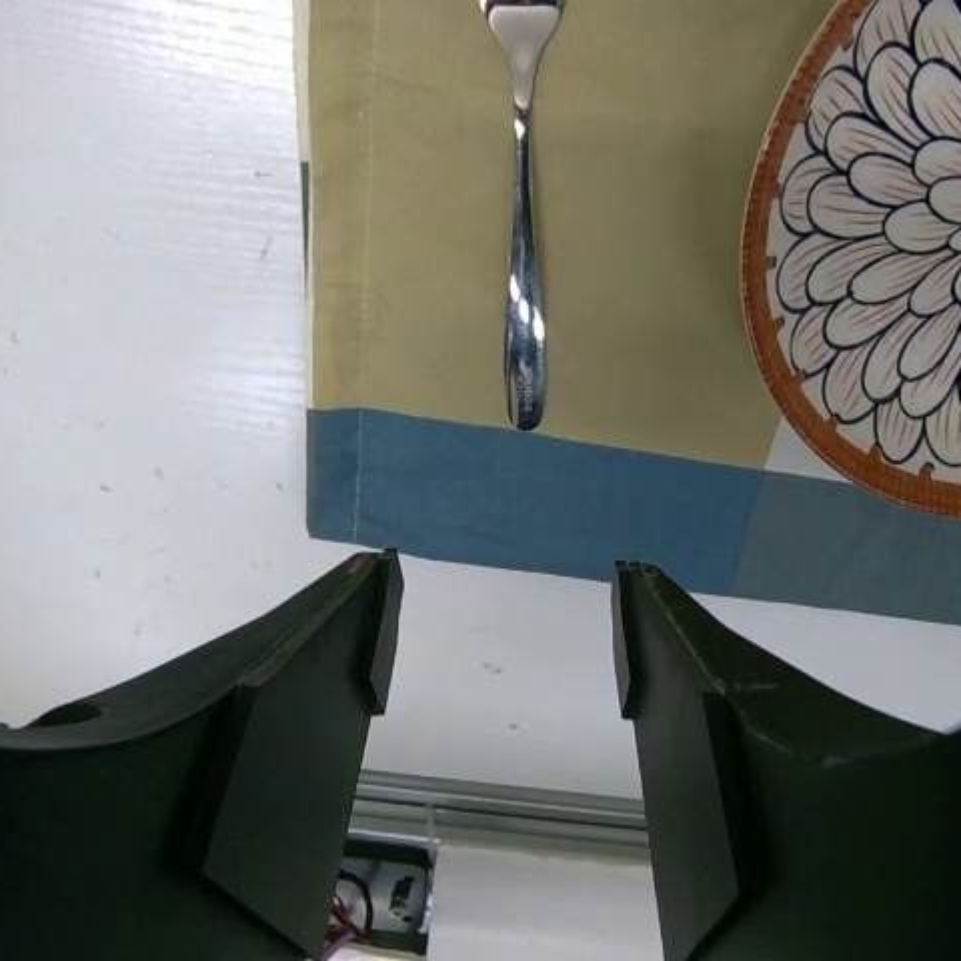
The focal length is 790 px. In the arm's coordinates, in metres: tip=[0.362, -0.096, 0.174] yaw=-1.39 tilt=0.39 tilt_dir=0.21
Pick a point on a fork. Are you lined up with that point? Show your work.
Fork: at (525, 35)
Spot straight below the gripper: (523, 333)
Gap right in the image ≈ 0.000 m
Gap up in the image ≈ 0.096 m
Image right, in the arm's axes = (cos(yaw), sin(yaw)) = (cos(-1.39), sin(-1.39)) = (0.180, -0.984)
Image up, in the arm's axes = (-sin(yaw), cos(yaw)) = (0.984, 0.180)
Move = gap right × image right + gap up × image up = 0.000 × (0.180, -0.984) + 0.096 × (0.984, 0.180) = (0.094, 0.017) m
Target = tip + move = (0.362, -0.096) + (0.094, 0.017) = (0.456, -0.079) m
Distance to move = √(0.094² + 0.017²) = 0.096 m
Lined up (within 0.02 m)? 0.096 ≥ 0.02, so no
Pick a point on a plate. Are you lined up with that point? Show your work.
Plate: at (957, 239)
Spot straight below the gripper: (523, 333)
Gap right in the image ≈ 0.145 m
Gap up in the image ≈ 0.037 m
Image right, in the arm's axes = (cos(yaw), sin(yaw)) = (cos(-1.39), sin(-1.39)) = (0.180, -0.984)
Image up, in the arm's axes = (-sin(yaw), cos(yaw)) = (0.984, 0.180)
Move = gap right × image right + gap up × image up = 0.145 × (0.180, -0.984) + 0.037 × (0.984, 0.180) = (0.063, -0.136) m
Target = tip + move = (0.362, -0.096) + (0.063, -0.136) = (0.425, -0.232) m
Distance to move = √(0.063² + (-0.136)²) = 0.150 m
Lined up (within 0.02 m)? 0.150 ≥ 0.02, so no
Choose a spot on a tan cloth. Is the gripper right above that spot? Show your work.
Tan cloth: at (659, 91)
Spot straight below the gripper: (523, 333)
Gap right in the image ≈ 0.043 m
Gap up in the image ≈ 0.080 m
Image right, in the arm's axes = (cos(yaw), sin(yaw)) = (cos(-1.39), sin(-1.39)) = (0.180, -0.984)
Image up, in the arm's axes = (-sin(yaw), cos(yaw)) = (0.984, 0.180)
Move = gap right × image right + gap up × image up = 0.043 × (0.180, -0.984) + 0.080 × (0.984, 0.180) = (0.086, -0.028) m
Target = tip + move = (0.362, -0.096) + (0.086, -0.028) = (0.448, -0.124) m
Distance to move = √(0.086² + (-0.028)²) = 0.090 m
Lined up (within 0.02 m)? 0.090 ≥ 0.02, so no
